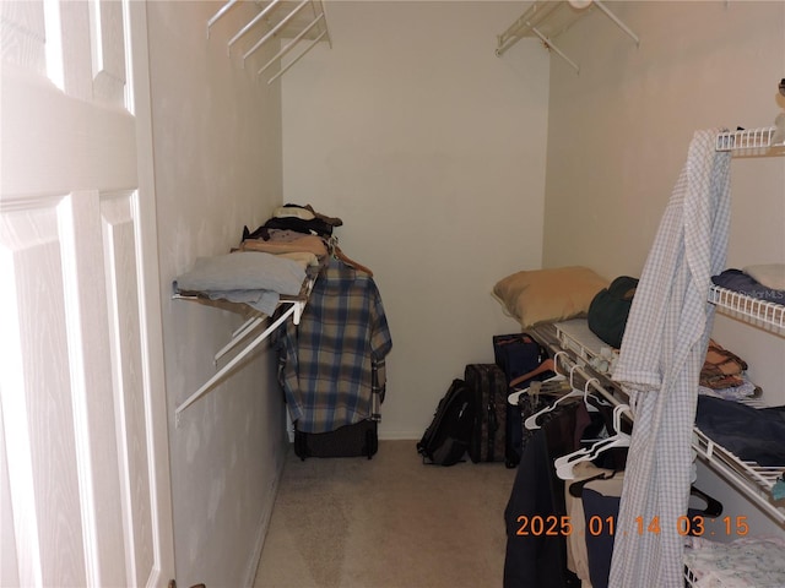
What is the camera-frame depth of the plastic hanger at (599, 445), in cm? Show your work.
Edge pixels: (598, 382), (559, 478)
Real span across the view ≈ 31.1 cm
Apparent span = √((598 − 559)² + (478 − 382)²) = 104 px
Focal length ≈ 630 px
Depth = focal length × real span / apparent span = 630 × 31.1 / 104 = 188.4 cm
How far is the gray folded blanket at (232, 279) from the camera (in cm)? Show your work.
Edge pixels: (191, 266), (300, 292)
Real span across the view ≈ 26.1 cm
Apparent span = √((300 − 191)² + (292 − 266)²) = 112 px
Depth = focal length × real span / apparent span = 630 × 26.1 / 112 = 146.8 cm
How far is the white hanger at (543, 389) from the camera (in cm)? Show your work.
Edge pixels: (507, 401), (569, 383)
Real span across the view ≈ 27.3 cm
Apparent span = √((569 − 507)² + (401 − 383)²) = 65 px
Depth = focal length × real span / apparent span = 630 × 27.3 / 65 = 264.6 cm
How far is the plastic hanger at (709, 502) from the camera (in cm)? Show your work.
Edge pixels: (690, 494), (721, 513)
Real span across the view ≈ 9.8 cm
Apparent span = √((721 − 690)² + (513 − 494)²) = 36 px
Depth = focal length × real span / apparent span = 630 × 9.8 / 36 = 171.5 cm
